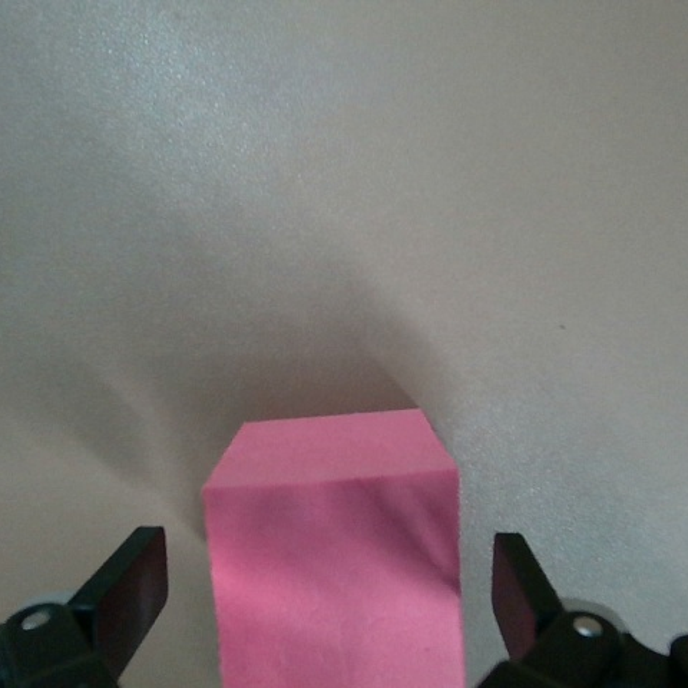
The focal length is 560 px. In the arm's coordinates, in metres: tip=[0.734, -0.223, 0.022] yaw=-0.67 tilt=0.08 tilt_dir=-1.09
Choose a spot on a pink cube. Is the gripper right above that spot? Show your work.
Pink cube: at (333, 551)
Where the gripper would land: (330, 560)
Offset right in the picture ≈ 0.001 m
Offset up in the picture ≈ 0.019 m
Picture right, in the arm's axes = (cos(yaw), sin(yaw)) = (cos(-0.67), sin(-0.67)) = (0.784, -0.621)
Picture up, in the arm's axes = (-sin(yaw), cos(yaw)) = (0.621, 0.784)
Move = offset right × picture right + offset up × picture up = 0.001 × (0.784, -0.621) + 0.019 × (0.621, 0.784) = (0.013, 0.014) m
Goal = tip + move = (0.734, -0.223) + (0.013, 0.014) = (0.747, -0.209) m
Distance to move = √(0.013² + 0.014²) = 0.019 m
Lined up (within 0.02 m)? 0.019 < 0.02, so yes
